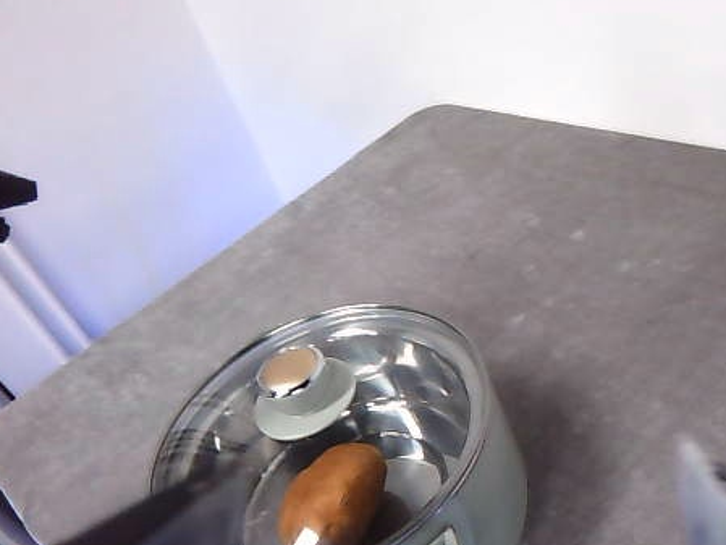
- the potato at (332,500) left/right of gripper: left
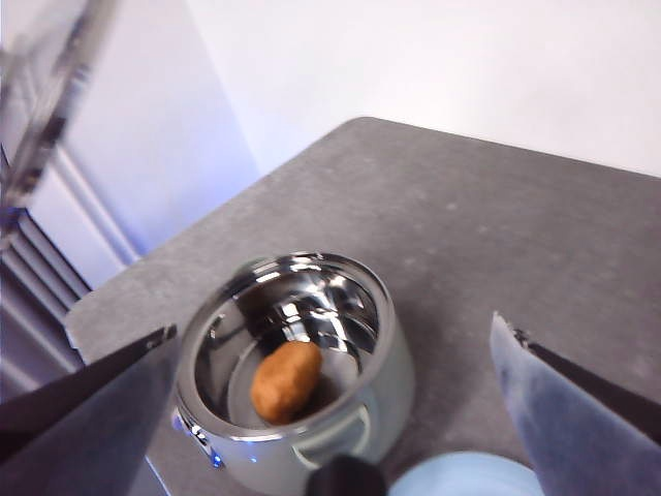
- the potato at (286,381) left/right of gripper: left
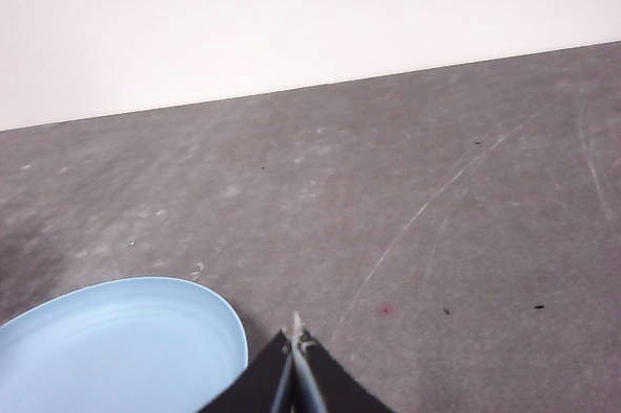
- the plate at (88,366) left/right of gripper: left
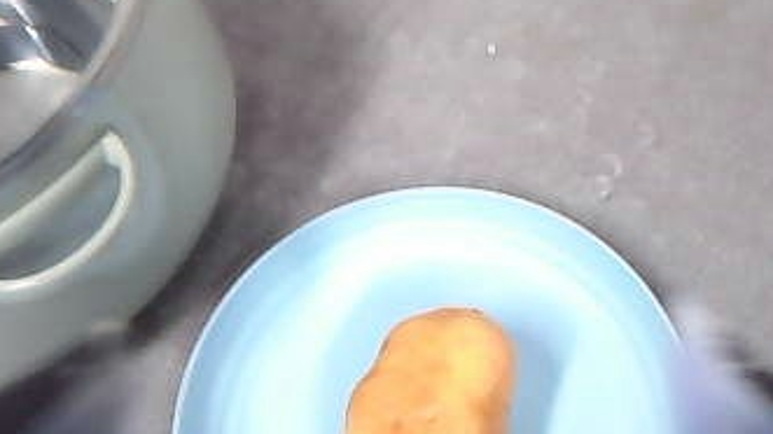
- the steamer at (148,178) left/right of gripper: left
